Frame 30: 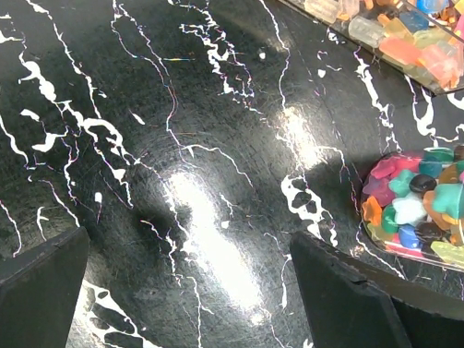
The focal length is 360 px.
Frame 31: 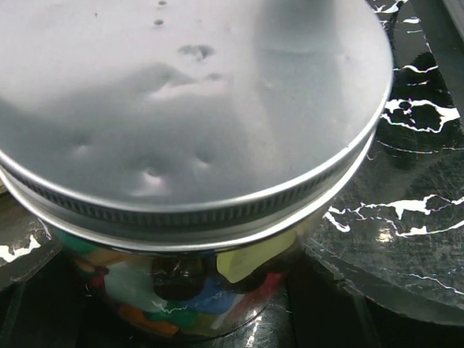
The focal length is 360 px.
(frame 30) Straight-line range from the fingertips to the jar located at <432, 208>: 16.4 cm.
